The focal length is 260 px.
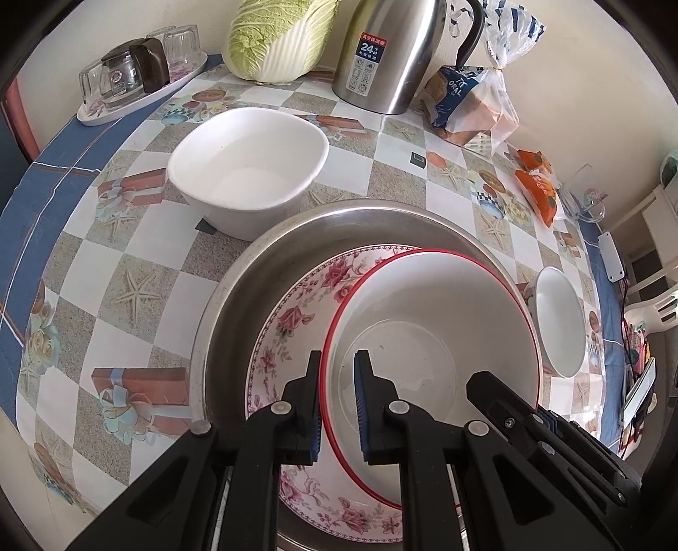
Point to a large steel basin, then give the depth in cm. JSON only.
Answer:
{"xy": [237, 296], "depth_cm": 12.5}

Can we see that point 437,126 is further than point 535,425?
Yes

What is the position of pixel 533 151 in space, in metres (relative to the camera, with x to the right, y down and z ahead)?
(0.439, -0.314, 0.395)

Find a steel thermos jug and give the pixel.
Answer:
[390,51]

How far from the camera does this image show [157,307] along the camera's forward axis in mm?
164

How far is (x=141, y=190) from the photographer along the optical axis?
0.630 feet

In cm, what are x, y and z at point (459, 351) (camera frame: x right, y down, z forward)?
(7.8, 3.9, 15.2)

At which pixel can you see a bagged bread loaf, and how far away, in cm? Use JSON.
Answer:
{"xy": [474, 101], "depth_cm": 24.0}

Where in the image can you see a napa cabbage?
(279, 33)

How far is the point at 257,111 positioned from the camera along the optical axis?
0.573ft

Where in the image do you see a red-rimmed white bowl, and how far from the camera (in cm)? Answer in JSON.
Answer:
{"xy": [432, 331], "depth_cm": 15.7}

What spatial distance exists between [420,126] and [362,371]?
0.378 meters

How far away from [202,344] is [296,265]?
0.065 metres

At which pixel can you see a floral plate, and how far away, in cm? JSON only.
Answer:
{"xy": [293, 334], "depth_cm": 14.0}

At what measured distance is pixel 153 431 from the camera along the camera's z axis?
0.132 metres

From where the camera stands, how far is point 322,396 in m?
0.084

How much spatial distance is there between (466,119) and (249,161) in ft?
0.942

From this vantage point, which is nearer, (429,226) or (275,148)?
(429,226)

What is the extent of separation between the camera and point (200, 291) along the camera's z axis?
0.178 metres

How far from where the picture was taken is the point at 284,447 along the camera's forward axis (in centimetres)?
6.7

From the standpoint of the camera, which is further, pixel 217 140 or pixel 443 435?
pixel 217 140

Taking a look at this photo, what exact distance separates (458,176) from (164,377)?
383mm

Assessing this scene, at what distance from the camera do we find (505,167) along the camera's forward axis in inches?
13.75
